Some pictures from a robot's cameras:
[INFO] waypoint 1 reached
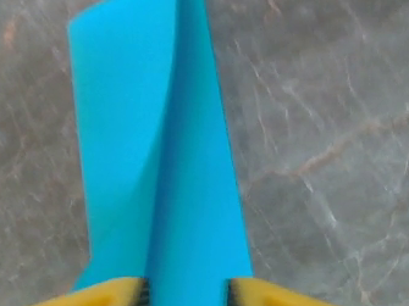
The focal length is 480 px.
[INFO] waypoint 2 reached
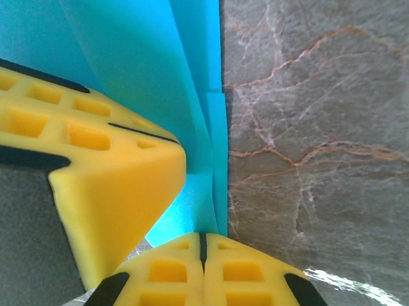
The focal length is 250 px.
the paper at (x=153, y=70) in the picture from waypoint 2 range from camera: 0.07 meters.
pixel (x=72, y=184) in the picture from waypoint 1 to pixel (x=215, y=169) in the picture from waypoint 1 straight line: 0.10 meters.
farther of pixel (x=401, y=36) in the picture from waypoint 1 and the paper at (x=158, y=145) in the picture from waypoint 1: The paper at (x=158, y=145) in the picture from waypoint 1.
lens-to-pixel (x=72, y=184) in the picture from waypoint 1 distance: 0.28 meters.
